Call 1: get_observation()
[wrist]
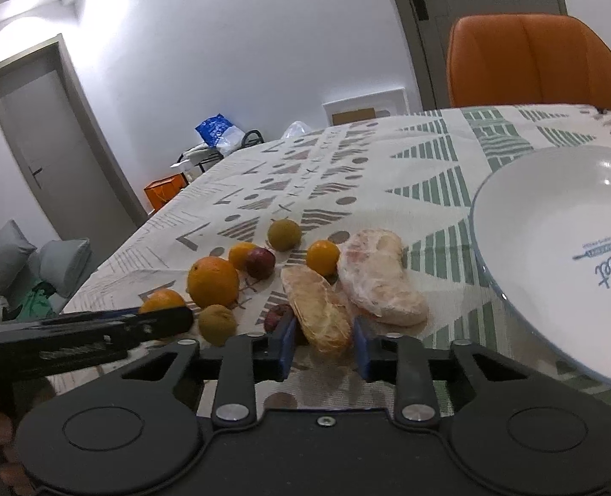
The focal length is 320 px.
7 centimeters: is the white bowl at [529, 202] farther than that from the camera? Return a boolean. true
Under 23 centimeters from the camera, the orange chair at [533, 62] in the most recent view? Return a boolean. false
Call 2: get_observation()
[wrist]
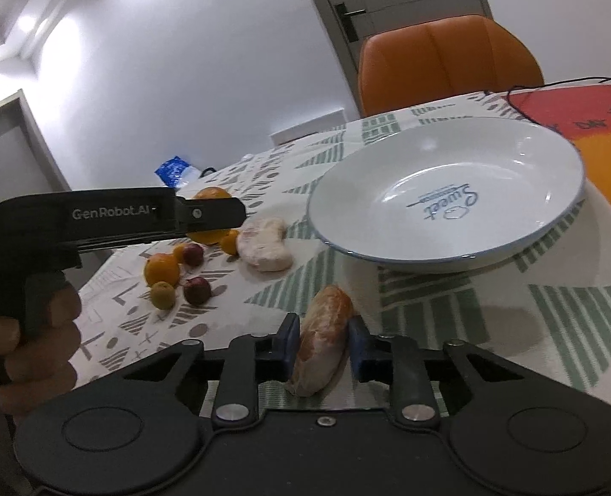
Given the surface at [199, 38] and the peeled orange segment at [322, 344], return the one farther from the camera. the surface at [199, 38]
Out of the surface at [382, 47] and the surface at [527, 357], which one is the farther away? the surface at [382, 47]
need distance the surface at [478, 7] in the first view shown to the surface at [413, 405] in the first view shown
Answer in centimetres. 170.5 centimeters
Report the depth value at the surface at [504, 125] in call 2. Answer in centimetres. 22.6 centimeters
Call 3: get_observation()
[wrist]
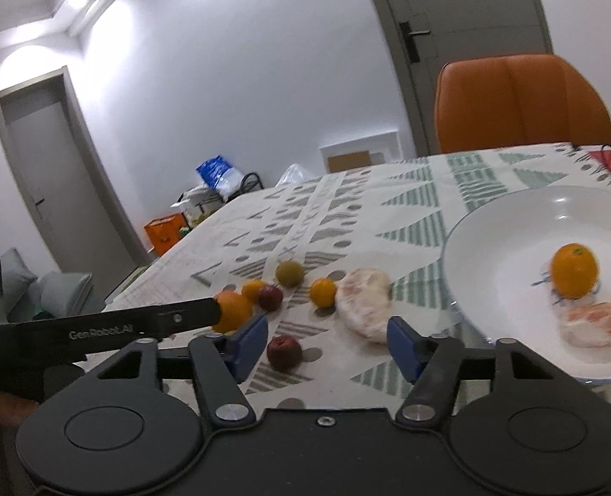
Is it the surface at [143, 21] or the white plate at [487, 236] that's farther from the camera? the surface at [143, 21]
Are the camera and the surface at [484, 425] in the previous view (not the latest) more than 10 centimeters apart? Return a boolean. false
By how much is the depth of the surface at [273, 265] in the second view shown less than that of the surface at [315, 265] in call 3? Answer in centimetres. 7.4 centimeters
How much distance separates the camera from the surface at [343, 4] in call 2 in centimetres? 127.6 centimeters
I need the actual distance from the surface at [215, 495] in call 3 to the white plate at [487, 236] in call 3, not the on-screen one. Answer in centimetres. 25.3 centimeters
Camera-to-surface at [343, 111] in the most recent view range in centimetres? 163.7 centimeters
